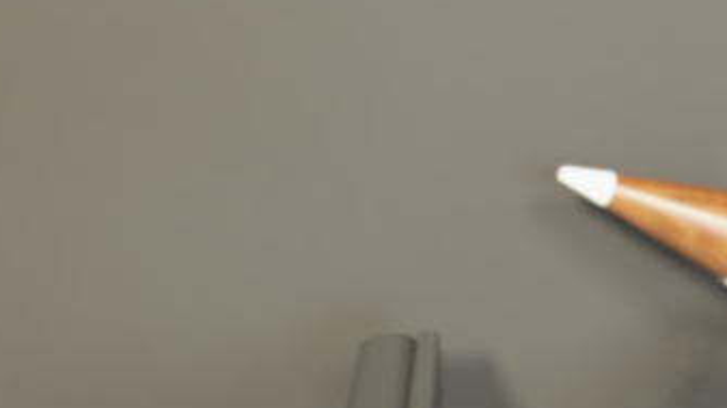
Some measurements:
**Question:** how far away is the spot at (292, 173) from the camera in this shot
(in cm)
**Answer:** Looks like 9.6 centimeters.

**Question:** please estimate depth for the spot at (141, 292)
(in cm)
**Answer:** I'd estimate 10.9 centimeters.

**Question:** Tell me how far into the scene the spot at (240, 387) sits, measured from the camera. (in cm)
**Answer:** I'd say 11.7 centimeters.

